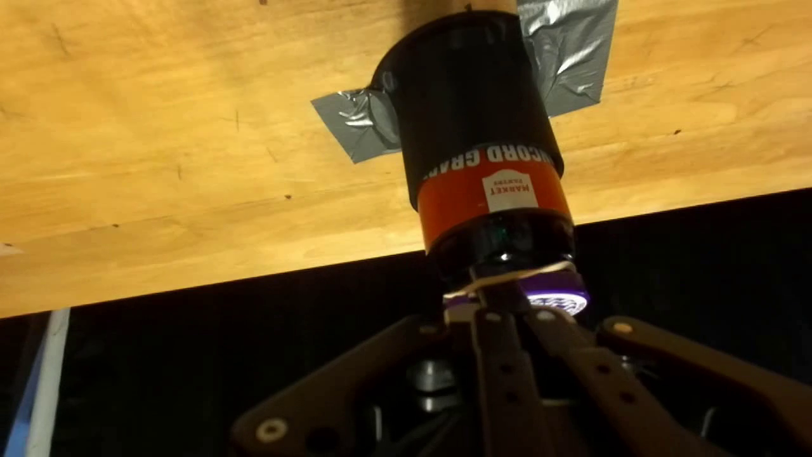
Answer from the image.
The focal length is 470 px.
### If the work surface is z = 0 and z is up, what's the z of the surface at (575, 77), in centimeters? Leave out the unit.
0.0

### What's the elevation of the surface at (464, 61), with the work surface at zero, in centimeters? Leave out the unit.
2.1

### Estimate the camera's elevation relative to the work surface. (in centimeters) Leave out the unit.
17.8

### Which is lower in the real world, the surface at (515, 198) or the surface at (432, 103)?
surface at (432, 103)

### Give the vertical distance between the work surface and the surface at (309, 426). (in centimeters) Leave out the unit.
17.5

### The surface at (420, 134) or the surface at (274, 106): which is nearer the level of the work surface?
surface at (274, 106)

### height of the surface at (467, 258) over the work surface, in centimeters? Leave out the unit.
11.5

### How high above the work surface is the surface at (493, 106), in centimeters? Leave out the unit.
4.7

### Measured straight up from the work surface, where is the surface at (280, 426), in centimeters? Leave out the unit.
17.4

